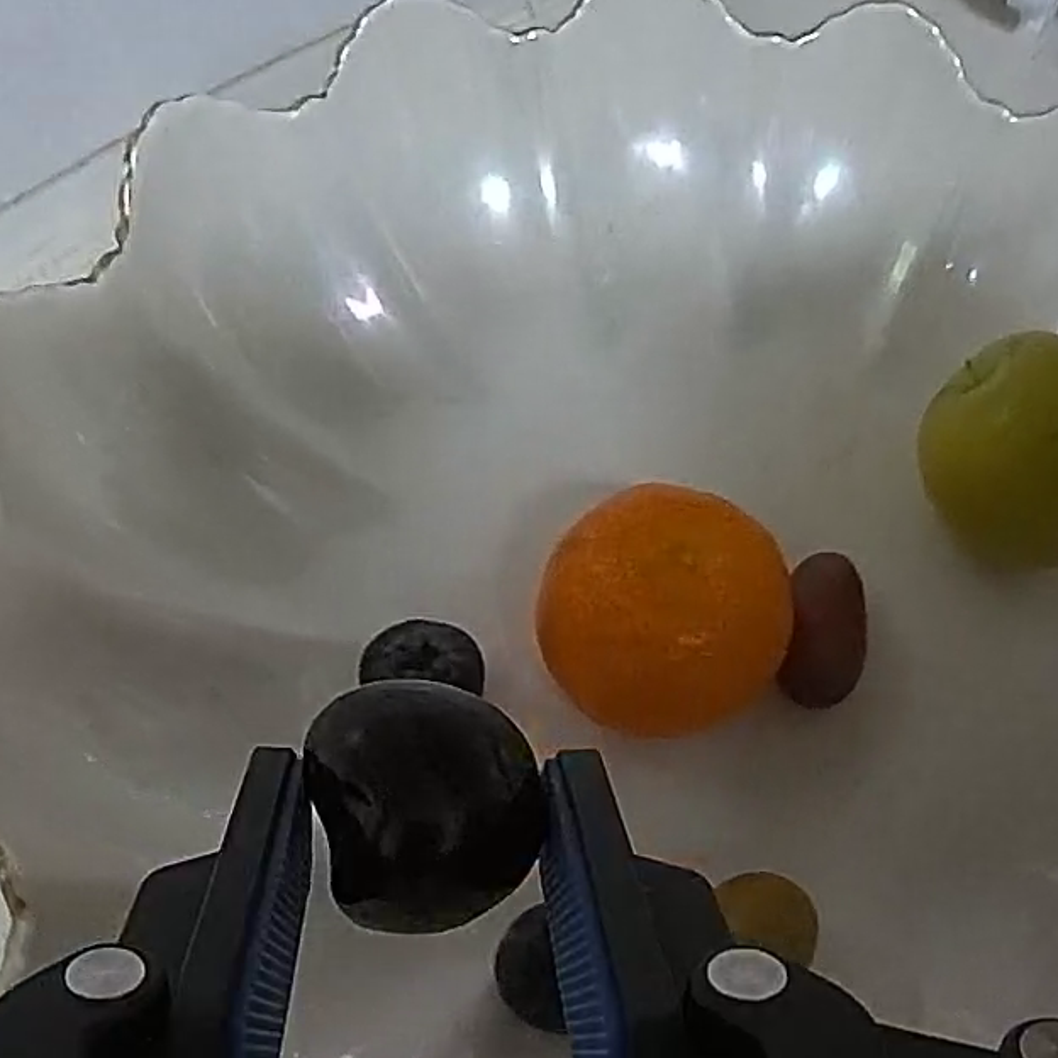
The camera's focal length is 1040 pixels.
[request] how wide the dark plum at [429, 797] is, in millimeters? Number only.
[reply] 25
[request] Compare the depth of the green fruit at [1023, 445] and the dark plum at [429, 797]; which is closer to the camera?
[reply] dark plum
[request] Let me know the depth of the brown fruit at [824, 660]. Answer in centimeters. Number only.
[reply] 18.2
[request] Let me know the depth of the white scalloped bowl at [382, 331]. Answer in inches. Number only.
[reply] 8.9
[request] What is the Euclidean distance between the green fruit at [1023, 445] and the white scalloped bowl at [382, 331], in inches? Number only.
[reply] 5.3
